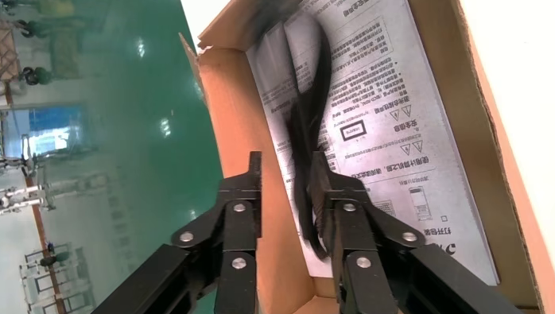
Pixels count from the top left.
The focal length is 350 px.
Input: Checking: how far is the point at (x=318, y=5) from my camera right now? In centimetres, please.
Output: about 24.2 centimetres
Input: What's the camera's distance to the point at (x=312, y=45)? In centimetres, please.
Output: about 25.2 centimetres
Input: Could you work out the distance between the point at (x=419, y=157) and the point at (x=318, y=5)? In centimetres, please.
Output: about 12.5 centimetres
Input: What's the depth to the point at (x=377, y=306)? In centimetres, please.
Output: about 8.2 centimetres
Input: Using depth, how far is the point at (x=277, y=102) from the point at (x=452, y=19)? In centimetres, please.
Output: about 14.3 centimetres
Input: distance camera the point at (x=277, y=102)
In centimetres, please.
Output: about 29.0 centimetres
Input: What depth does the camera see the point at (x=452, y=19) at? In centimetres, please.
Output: about 18.5 centimetres
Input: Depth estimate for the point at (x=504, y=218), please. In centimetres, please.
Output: about 18.5 centimetres
